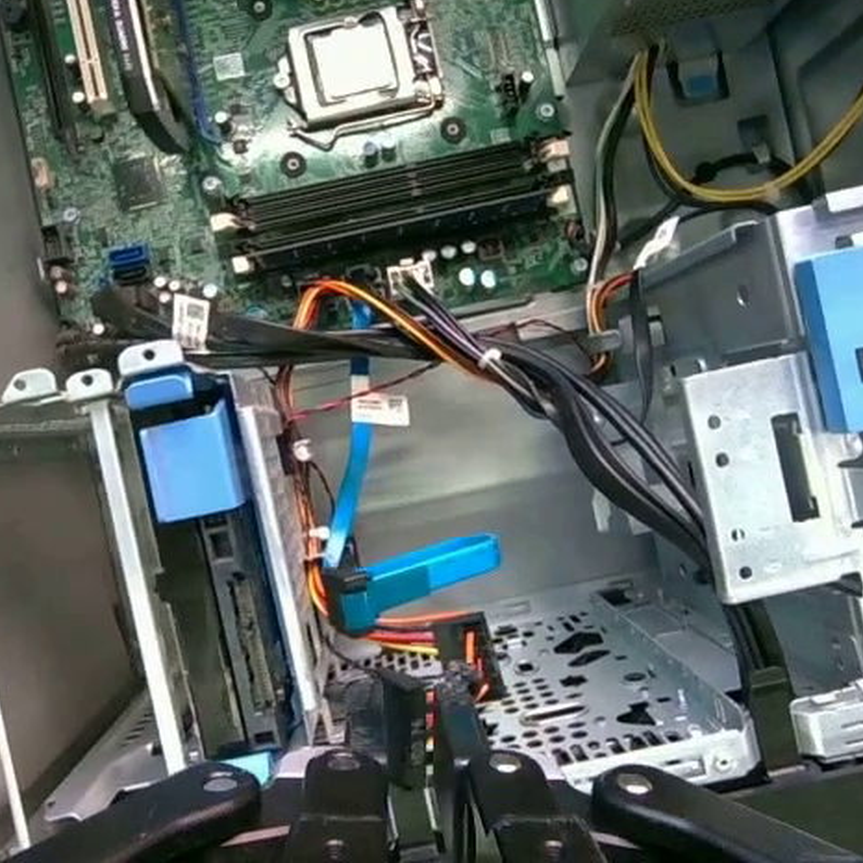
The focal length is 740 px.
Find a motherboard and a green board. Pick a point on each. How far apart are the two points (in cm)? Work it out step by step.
Motherboard: pixel (245, 136), depth ≈ 33.5 cm
Green board: pixel (121, 191), depth ≈ 33.5 cm
Difference across the image ≈ 6.2 cm
Depth difference = 33.5 - 33.5 = 0.0 cm
Total distance = sqrt(difference across the image^2 + depth difference^2) = sqrt(6.2^2 + 0.0^2) = 6.2 cm
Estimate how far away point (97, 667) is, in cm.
29.7
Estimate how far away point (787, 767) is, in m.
0.183
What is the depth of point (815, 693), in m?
0.210
